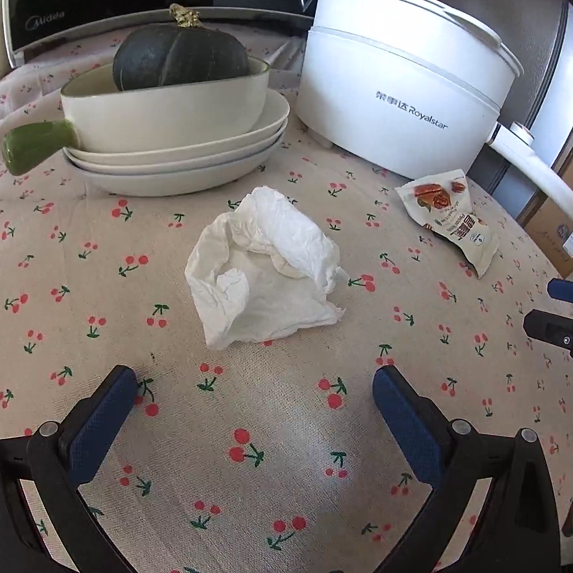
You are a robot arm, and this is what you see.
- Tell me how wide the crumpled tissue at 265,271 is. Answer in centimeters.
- It's about 6.1 cm across.
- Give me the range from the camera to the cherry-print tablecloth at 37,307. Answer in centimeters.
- The cherry-print tablecloth at 37,307 sits about 11.7 cm away.
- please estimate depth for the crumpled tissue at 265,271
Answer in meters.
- Approximately 0.138 m.
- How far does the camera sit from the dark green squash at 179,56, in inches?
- That's 4.7 in.
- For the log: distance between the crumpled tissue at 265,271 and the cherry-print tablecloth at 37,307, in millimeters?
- roughly 126 mm
